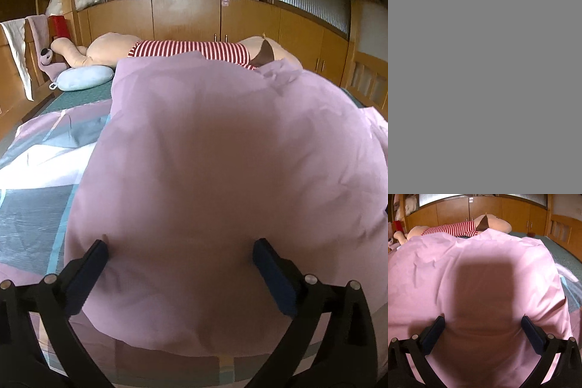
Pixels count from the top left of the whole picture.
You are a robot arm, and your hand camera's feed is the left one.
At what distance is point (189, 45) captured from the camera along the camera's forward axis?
1.957 ft

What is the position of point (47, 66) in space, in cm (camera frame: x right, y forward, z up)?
(-59.7, 43.0, 53.7)

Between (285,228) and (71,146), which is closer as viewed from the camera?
(285,228)

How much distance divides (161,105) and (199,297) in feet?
0.46

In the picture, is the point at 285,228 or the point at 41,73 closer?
the point at 285,228

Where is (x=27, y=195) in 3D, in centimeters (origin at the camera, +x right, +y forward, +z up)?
(-29.3, 22.4, -0.5)

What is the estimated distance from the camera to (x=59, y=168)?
0.25 m

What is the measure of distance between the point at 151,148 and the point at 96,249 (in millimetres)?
76

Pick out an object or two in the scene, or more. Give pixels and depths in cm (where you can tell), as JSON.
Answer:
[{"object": "large pink garment", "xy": [226, 185], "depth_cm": 11.7}, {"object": "patchwork bedcover", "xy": [17, 203]}]

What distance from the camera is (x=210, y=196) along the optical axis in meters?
0.11

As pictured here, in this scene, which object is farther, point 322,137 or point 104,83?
point 104,83

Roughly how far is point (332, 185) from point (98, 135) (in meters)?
0.38

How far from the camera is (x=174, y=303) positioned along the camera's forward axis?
0.09 meters

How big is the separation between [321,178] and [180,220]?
105 mm

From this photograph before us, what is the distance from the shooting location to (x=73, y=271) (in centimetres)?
6.6

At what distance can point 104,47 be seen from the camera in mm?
512

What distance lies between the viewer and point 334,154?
114 mm

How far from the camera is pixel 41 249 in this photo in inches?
6.77
